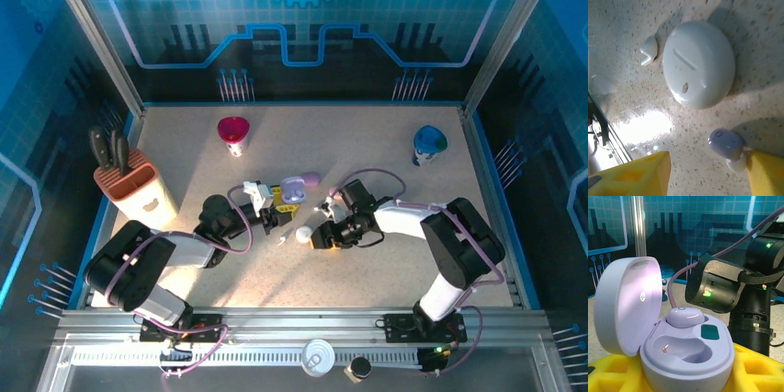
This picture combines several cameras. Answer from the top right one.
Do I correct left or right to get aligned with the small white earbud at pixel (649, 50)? Left
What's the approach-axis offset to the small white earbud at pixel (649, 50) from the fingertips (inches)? 2.6 in
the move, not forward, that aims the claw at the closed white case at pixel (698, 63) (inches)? 0.2 in to the left, then 2.1 in up
